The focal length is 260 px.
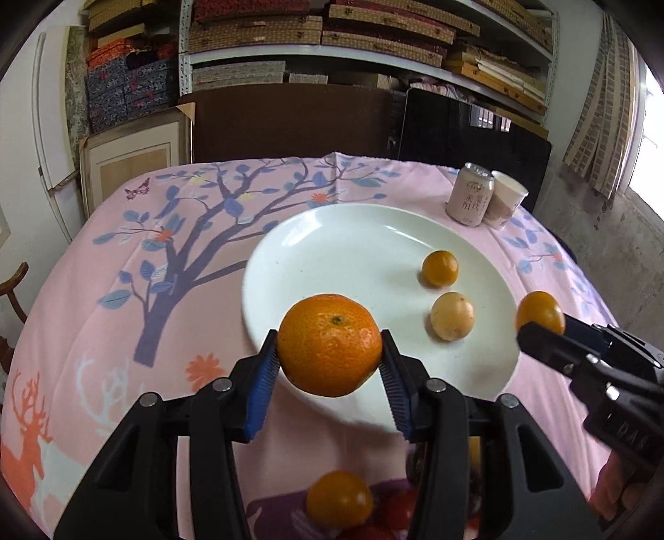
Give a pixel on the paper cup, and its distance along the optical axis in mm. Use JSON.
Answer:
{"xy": [506, 204], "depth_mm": 329}

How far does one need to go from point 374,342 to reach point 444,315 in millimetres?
119

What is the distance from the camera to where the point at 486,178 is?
0.313 metres

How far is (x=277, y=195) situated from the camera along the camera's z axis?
36.2 centimetres

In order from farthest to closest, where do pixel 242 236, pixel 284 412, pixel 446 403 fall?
pixel 242 236 > pixel 284 412 > pixel 446 403

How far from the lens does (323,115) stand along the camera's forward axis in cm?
89.6

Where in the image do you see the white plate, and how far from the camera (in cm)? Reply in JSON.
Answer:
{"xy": [332, 233], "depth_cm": 28.2}

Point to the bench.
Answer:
(104, 332)

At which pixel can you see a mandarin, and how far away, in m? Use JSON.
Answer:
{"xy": [329, 344], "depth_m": 0.093}

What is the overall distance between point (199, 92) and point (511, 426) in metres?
1.196

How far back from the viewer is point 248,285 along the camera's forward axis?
189 mm

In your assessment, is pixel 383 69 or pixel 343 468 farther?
pixel 383 69

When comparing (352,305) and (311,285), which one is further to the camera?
(311,285)

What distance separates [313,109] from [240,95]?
30.7 cm

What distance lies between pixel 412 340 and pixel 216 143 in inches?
41.27

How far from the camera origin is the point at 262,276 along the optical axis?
210 mm

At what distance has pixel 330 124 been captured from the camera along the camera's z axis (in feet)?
3.026

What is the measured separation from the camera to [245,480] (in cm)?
11.7

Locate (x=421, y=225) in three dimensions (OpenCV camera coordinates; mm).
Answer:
(114, -59, 296)

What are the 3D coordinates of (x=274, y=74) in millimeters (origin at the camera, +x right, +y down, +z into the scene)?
(-222, -817, 799)

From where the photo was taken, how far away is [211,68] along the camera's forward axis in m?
0.716
